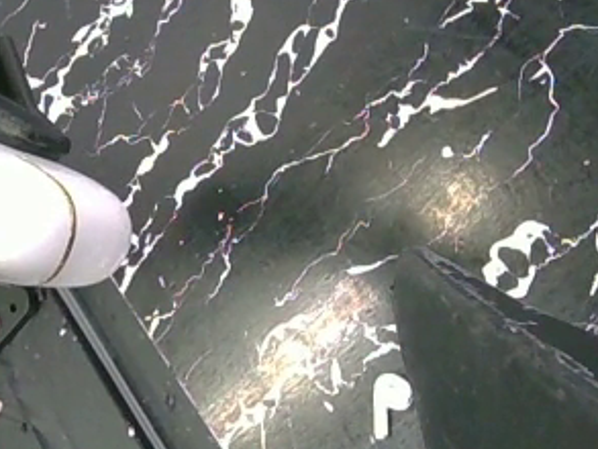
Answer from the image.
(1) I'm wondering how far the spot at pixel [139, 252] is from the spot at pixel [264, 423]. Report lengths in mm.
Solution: 128 millimeters
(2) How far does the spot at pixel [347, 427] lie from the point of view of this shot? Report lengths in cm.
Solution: 41.8 centimeters
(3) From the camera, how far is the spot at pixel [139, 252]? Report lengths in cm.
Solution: 48.7 centimeters
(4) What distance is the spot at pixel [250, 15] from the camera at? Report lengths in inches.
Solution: 18.7 inches
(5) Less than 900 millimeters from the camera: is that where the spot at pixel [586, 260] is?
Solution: yes
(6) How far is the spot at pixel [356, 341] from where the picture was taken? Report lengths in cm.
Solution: 42.2 centimeters
